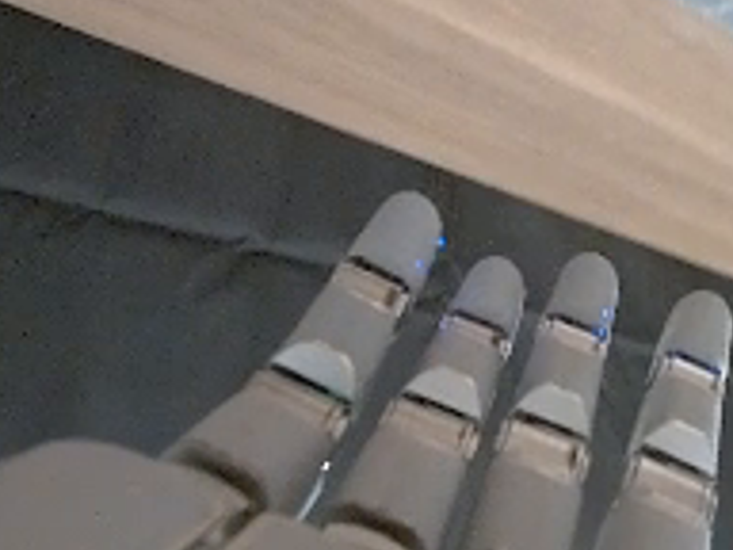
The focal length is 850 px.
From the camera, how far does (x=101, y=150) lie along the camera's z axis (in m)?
0.506

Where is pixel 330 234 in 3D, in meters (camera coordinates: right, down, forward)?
(-0.017, -0.020, 0.535)

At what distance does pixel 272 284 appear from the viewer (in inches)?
20.60

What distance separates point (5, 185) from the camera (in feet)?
1.616

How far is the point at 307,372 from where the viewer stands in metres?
0.121

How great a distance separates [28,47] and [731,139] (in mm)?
361

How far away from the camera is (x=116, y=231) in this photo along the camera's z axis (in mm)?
503

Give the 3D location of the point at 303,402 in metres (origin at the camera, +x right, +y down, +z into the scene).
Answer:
(-0.007, 0.016, 0.117)

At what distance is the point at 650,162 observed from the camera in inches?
18.41

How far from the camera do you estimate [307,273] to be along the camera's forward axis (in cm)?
52.9

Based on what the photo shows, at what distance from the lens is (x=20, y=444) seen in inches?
18.89

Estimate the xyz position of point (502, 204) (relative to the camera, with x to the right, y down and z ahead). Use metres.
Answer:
(0.094, -0.043, 0.573)

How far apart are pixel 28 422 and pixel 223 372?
0.096 m

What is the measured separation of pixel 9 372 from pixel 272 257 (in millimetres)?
143

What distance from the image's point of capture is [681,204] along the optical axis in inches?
20.13
